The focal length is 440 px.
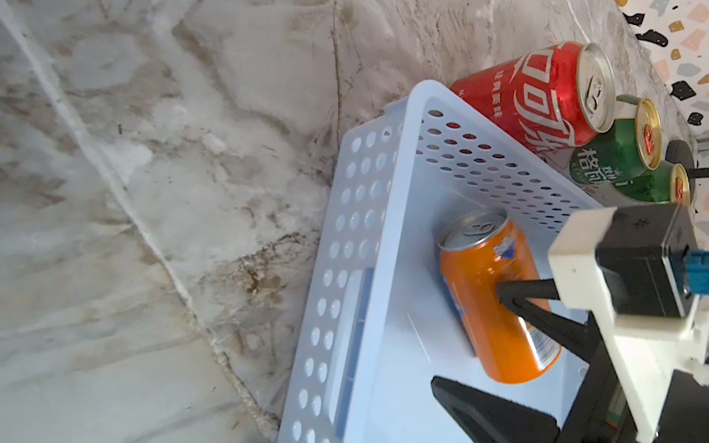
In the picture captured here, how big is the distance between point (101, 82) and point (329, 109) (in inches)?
4.40

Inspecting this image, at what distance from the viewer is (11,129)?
201 millimetres

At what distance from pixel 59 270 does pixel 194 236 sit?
5.1cm

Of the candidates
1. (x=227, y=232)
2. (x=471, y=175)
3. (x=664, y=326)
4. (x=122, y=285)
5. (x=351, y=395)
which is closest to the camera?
(x=664, y=326)

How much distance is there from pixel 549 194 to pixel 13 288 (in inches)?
11.60

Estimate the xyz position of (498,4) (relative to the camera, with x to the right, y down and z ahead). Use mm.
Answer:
(131, -183, 383)

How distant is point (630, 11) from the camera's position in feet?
1.89

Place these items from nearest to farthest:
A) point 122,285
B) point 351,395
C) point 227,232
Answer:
point 351,395 < point 122,285 < point 227,232

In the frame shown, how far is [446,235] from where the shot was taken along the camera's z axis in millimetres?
308

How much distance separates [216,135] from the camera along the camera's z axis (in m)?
0.24

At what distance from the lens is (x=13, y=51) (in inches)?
7.97

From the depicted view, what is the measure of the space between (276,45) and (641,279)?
21.8 centimetres

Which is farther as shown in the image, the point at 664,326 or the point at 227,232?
the point at 227,232

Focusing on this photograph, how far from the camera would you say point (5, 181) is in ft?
0.65

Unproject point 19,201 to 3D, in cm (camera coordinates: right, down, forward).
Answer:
(-12.5, -0.7, 20.2)

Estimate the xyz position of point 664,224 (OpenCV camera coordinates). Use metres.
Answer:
(0.107, 0.001, 0.136)

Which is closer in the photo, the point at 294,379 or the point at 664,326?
the point at 664,326

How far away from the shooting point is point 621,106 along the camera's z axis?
0.30 metres

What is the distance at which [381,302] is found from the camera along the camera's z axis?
0.637ft

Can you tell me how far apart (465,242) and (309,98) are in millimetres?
128

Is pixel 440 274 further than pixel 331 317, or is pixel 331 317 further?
pixel 440 274

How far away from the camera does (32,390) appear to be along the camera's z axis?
0.20 metres

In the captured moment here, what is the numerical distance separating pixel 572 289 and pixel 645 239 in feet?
0.10
